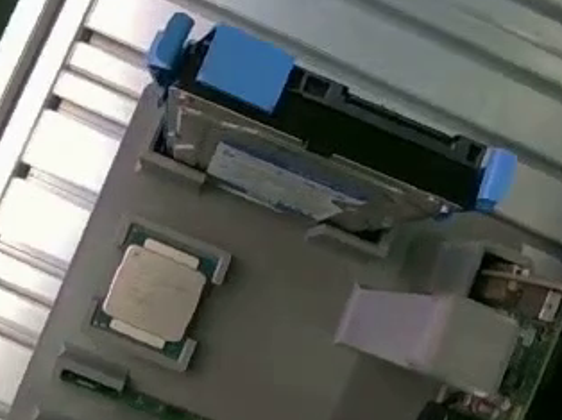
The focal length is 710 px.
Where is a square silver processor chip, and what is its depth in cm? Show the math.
Position in the image: (158, 286)
Edges: (136, 336), (173, 249)
Span in the image = √((173 - 136)² + (336 - 249)²) = 95 px
True span ≈ 4.7 cm
Distance = focal length · true span / span in the image = 710 · 4.7 / 95 = 35.1 cm
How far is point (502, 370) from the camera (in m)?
0.231
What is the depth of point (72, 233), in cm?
37.3
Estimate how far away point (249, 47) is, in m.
0.217
